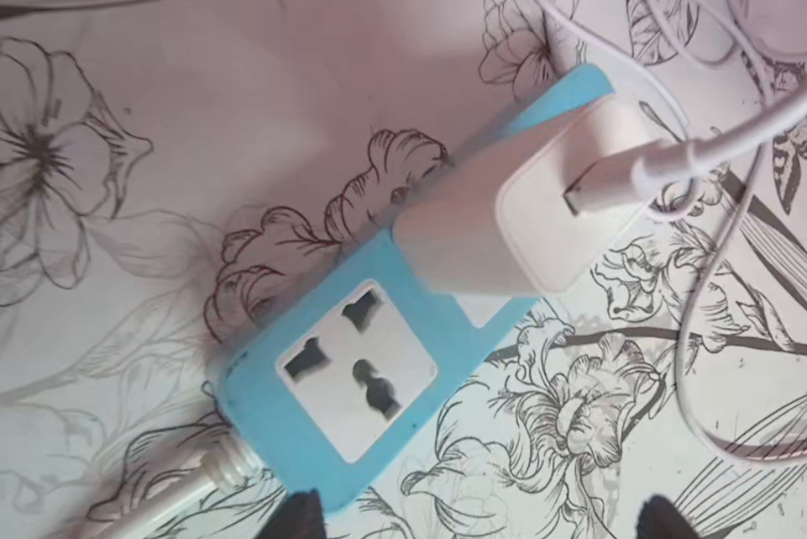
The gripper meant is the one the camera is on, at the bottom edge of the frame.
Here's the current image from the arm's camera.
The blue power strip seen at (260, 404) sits 7.2 cm from the gripper's fingertips.
